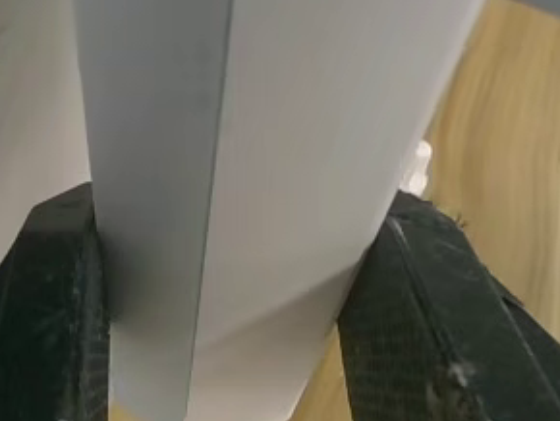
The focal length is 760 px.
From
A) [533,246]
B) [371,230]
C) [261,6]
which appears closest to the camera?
[261,6]

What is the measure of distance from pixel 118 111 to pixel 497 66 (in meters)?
0.513

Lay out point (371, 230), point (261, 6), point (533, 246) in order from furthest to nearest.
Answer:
point (533, 246), point (371, 230), point (261, 6)

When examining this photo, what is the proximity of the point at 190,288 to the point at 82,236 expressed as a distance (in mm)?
12

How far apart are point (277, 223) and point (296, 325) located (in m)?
0.019

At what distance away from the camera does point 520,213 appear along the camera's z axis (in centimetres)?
45.6

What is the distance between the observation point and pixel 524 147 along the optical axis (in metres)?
0.493

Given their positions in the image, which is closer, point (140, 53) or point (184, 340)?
point (140, 53)

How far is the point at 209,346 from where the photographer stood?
0.089m

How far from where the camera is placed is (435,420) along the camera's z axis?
68mm

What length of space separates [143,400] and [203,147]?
0.050 metres

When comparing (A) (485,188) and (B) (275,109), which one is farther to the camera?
(A) (485,188)

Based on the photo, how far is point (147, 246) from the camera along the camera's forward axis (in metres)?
0.076

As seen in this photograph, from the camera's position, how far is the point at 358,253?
0.080 meters

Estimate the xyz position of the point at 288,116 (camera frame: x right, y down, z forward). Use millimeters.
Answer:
(1, -8, 64)

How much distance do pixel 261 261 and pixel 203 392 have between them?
0.094 ft

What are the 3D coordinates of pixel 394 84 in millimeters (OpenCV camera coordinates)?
(9, -10, 64)

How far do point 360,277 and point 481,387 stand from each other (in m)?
0.022

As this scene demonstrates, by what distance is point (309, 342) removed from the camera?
9.3 centimetres

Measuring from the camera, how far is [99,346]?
0.075 metres

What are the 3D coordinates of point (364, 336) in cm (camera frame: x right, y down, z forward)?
(0.8, 1.3, 8.3)

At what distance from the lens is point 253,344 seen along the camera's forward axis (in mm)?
90

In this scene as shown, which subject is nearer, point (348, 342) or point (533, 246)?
point (348, 342)
